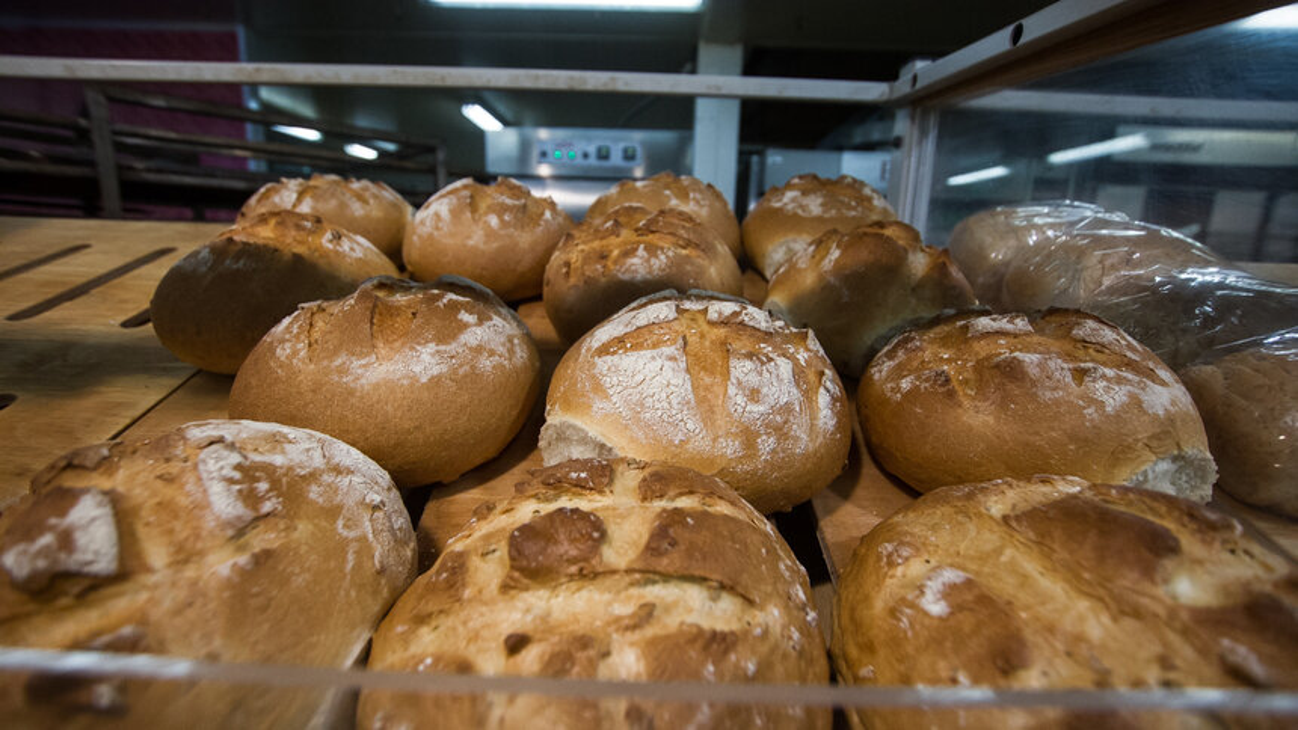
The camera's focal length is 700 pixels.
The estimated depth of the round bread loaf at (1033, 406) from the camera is 45.7 cm.
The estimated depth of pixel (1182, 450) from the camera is 43.9 cm.
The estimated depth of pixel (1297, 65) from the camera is 49.3 cm.
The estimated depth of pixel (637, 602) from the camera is 32.6 cm.
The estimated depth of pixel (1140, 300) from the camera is 58.2 cm.
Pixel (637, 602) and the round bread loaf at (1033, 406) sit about 30.1 cm from each other.
